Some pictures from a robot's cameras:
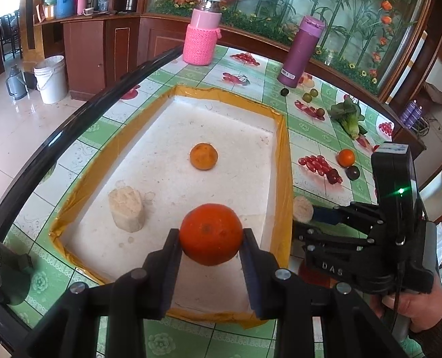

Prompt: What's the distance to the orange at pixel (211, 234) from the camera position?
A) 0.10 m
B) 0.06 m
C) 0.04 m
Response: A

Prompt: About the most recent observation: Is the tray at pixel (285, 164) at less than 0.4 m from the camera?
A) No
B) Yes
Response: B

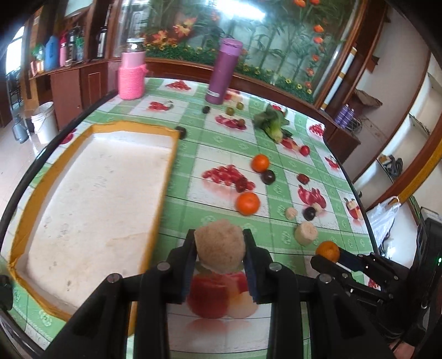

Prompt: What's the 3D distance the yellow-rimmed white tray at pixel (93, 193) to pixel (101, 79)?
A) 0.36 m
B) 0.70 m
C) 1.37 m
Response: C

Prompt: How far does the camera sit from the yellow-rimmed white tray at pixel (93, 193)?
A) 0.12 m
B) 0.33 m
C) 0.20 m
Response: C

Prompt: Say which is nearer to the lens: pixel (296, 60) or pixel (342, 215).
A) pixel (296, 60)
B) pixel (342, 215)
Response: B

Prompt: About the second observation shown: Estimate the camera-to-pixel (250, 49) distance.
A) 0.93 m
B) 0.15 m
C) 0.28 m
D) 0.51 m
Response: A

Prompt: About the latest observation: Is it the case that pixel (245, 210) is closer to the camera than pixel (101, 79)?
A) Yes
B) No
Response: A

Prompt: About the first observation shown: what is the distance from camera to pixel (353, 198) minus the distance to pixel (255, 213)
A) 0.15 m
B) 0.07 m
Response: B

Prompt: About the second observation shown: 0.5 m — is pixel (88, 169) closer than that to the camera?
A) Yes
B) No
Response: A

